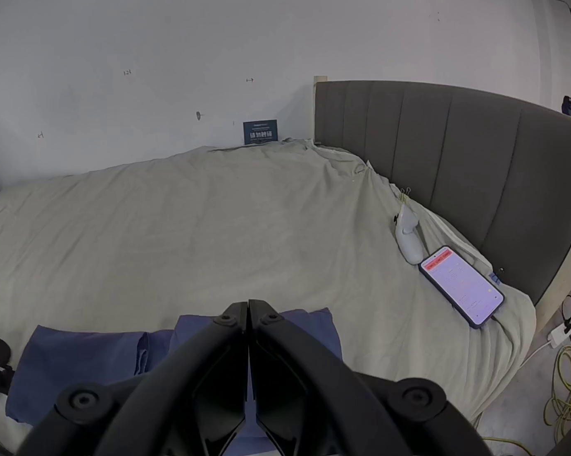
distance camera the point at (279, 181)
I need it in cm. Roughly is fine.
66 cm
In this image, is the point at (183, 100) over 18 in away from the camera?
yes
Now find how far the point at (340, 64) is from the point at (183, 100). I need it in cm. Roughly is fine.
86 cm
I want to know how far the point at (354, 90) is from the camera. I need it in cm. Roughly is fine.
68 cm
